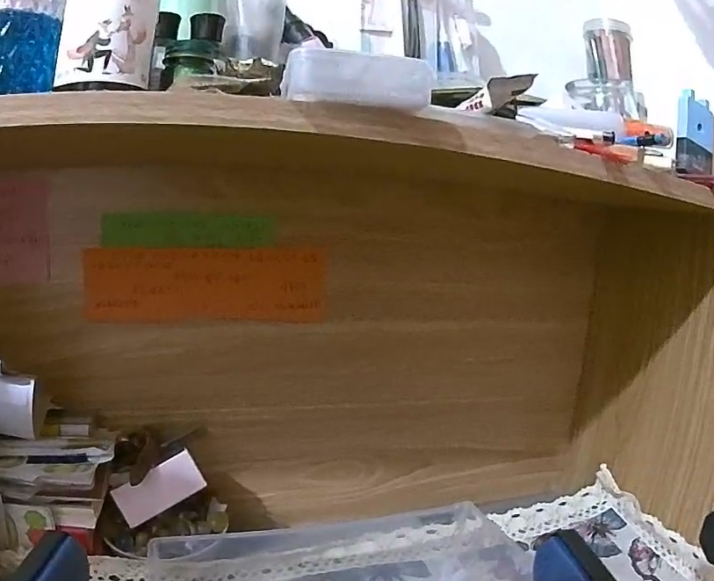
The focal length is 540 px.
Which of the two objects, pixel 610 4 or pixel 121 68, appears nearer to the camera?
pixel 121 68

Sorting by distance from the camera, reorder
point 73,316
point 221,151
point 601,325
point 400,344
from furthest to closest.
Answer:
point 601,325 > point 400,344 > point 73,316 > point 221,151

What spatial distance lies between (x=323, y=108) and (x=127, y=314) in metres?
0.273

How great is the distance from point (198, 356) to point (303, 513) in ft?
0.629

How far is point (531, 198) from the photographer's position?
0.535 meters

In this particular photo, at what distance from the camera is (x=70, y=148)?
274 mm

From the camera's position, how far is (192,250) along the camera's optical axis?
431 millimetres

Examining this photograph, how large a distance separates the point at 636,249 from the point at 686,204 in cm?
18.1

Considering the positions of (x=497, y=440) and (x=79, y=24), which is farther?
(x=497, y=440)

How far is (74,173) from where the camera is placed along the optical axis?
1.266 feet

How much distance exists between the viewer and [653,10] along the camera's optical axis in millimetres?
513

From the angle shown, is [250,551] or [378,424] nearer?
[250,551]

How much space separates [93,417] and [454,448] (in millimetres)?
363

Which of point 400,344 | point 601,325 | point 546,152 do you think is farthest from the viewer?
point 601,325

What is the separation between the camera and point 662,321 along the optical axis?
0.479 metres

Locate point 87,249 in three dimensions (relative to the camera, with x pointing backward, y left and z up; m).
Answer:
(-0.400, 0.216, 0.040)

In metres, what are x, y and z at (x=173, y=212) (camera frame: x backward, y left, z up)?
(-0.421, 0.148, 0.067)

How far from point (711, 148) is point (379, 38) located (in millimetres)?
315

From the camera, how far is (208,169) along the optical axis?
0.425 metres

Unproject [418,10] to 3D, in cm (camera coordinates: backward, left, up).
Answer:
(-42.6, -5.7, 24.7)

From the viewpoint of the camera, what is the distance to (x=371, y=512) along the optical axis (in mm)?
524

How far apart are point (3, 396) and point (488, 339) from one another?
44.3 cm

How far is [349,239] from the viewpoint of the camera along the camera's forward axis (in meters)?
0.477
